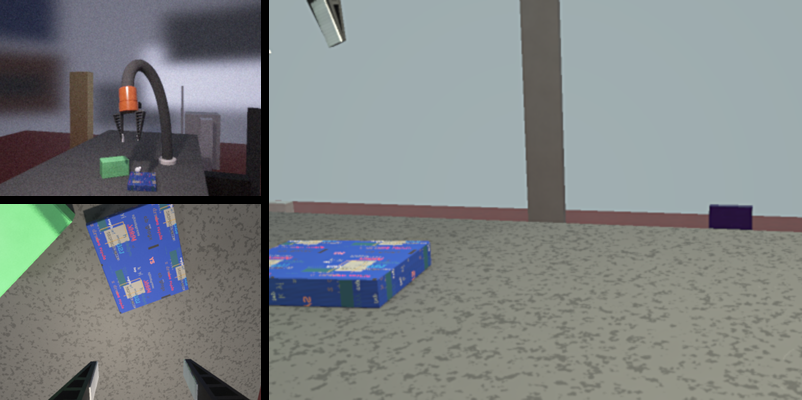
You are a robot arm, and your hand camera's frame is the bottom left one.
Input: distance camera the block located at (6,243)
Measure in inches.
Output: 8 inches
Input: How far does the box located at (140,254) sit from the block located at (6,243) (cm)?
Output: 15 centimeters
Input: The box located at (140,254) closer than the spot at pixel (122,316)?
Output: yes
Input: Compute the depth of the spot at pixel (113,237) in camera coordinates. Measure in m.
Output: 0.26 meters
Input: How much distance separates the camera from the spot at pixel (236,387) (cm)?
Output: 47 centimeters
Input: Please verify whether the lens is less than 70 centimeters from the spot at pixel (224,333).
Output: yes
